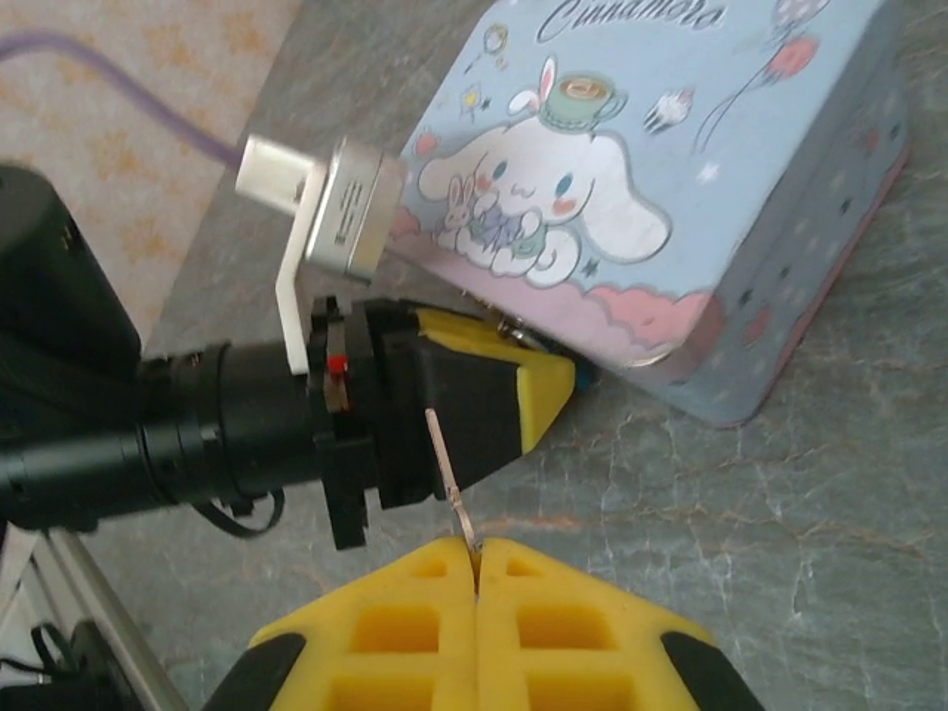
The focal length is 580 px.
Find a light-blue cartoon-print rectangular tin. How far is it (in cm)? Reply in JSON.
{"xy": [649, 177], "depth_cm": 16.3}
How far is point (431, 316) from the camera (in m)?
0.240
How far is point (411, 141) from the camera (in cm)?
24.8
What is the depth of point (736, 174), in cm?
14.5
